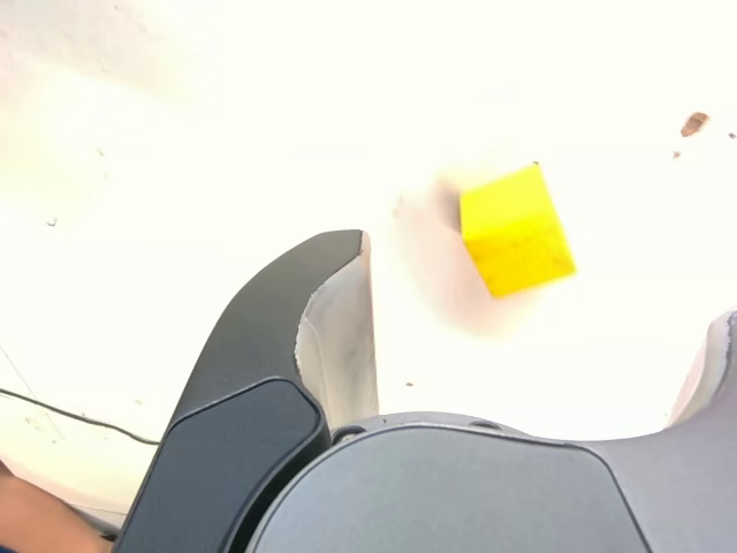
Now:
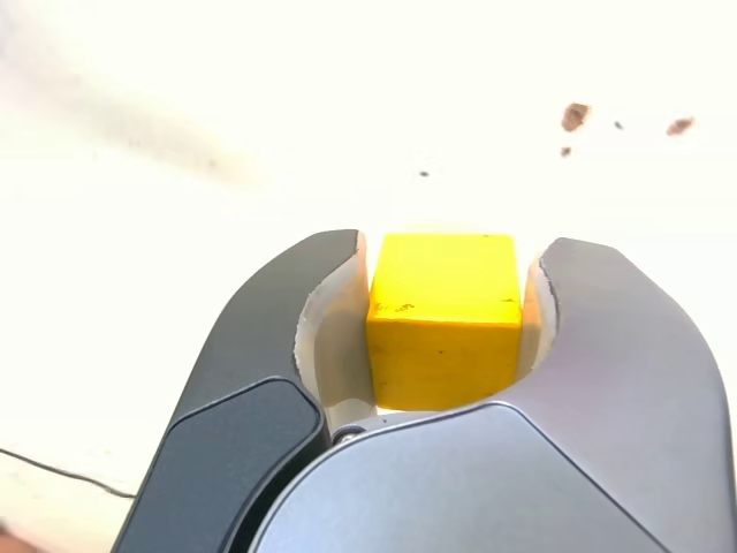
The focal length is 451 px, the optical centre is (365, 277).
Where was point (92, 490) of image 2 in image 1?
[116, 436]
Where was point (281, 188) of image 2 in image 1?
[393, 164]
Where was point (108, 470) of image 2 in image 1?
[137, 419]
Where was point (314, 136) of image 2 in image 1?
[441, 118]
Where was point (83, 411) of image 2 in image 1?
[123, 363]
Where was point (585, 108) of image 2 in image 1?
[705, 118]
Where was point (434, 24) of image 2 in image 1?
[589, 25]
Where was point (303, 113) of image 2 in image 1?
[435, 95]
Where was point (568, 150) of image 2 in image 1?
[679, 153]
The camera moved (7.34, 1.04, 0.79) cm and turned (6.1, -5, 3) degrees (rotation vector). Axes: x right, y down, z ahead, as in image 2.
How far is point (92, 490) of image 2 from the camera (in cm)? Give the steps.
Match in image 1: (116, 436)
Lens distortion: small
Corrected for the turn = (116, 436) rotated by (-6.1, 5, -3) degrees = (165, 496)
Disparity in x = 165 - 92 = 73 px
Pixels from centre = 165 - 365 = -200 px
Depth = (focal length · move right - pixels from centre · move ahead) / disparity = (451 · 7.34 - (-200) · 0.79) / 73 = (3310.34 - (-158)) / 73 = 3468.34 / 73 = 47.5 cm
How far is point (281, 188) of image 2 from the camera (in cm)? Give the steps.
Match in image 1: (393, 164)
Lens distortion: small
Corrected for the turn = (393, 164) rotated by (-6.1, 5, -3) degrees = (427, 211)
Disparity in x = 427 - 281 = 146 px
Pixels from centre = 427 - 365 = 62 px
Depth = (focal length · move right - pixels from centre · move ahead) / disparity = (451 · 7.34 - 62 · 0.79) / 146 = (3310.34 - 48.98) / 146 = 3261.36 / 146 = 22.3 cm
